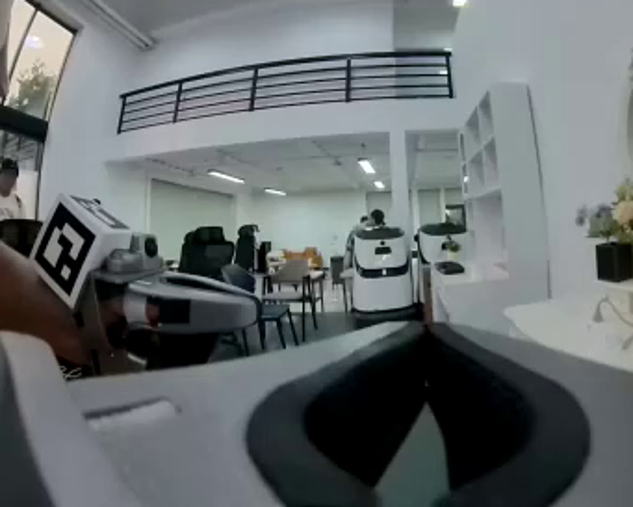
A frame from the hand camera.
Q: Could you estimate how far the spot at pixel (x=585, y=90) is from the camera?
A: 64cm
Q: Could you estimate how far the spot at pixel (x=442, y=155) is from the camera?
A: 423cm
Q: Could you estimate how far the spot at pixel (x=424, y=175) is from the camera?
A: 439cm
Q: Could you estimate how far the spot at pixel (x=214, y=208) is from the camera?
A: 673cm
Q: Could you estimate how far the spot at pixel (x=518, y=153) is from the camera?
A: 123cm
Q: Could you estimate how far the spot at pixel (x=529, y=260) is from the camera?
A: 129cm
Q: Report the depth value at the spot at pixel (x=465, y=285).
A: 142cm
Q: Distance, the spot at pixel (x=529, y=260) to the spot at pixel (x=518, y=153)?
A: 65cm
